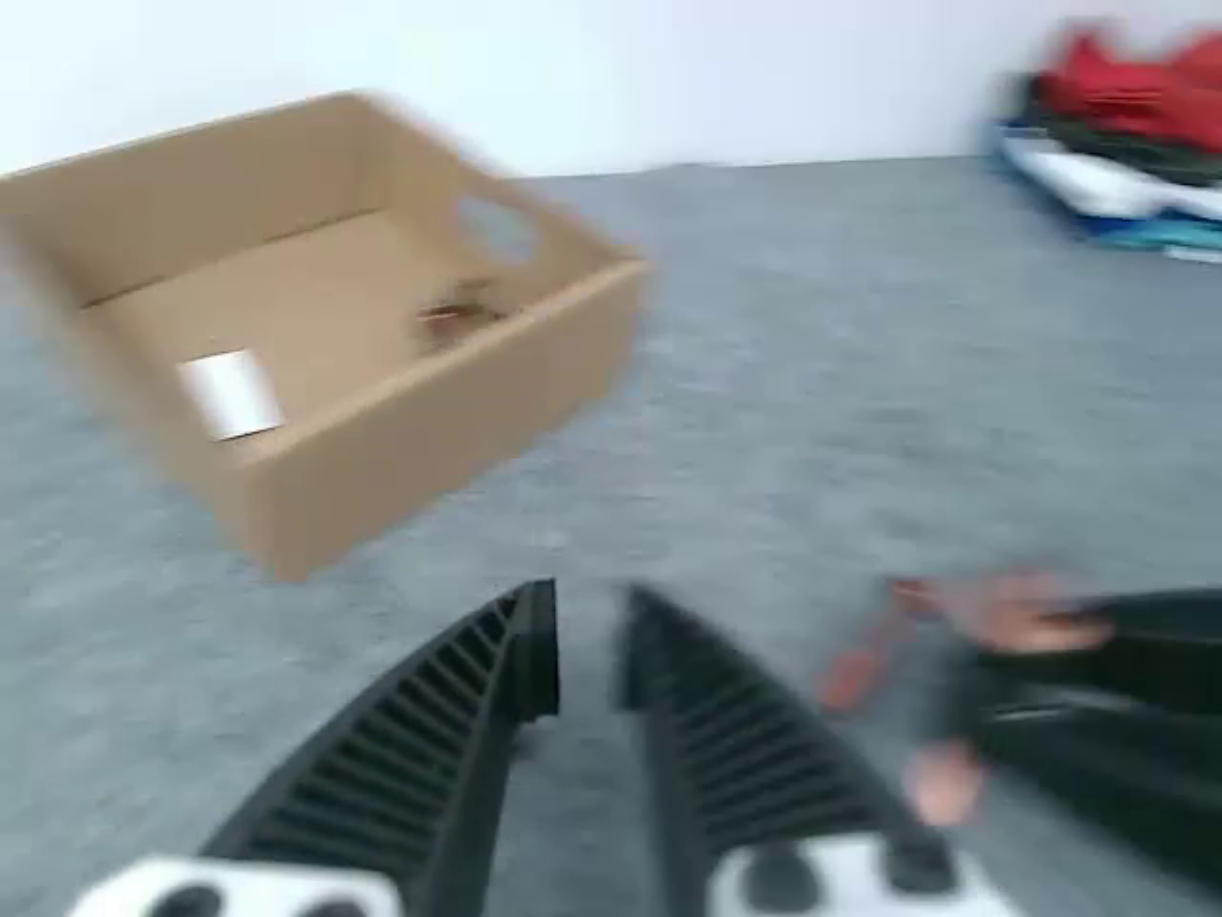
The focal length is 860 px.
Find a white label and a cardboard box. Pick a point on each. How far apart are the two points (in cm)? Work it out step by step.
White label: at (226, 383), depth ≈ 36.2 cm
Cardboard box: at (291, 234), depth ≈ 44.3 cm
Difference in the image plane ≈ 8.3 cm
Depth difference = 44.3 - 36.2 = 8.1 cm
Total distance = √(difference in the image plane² + depth difference²) = √(8.3² + 8.1²) = 11.6 cm
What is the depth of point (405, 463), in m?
0.310
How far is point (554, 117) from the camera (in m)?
0.517
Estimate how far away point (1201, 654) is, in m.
0.163
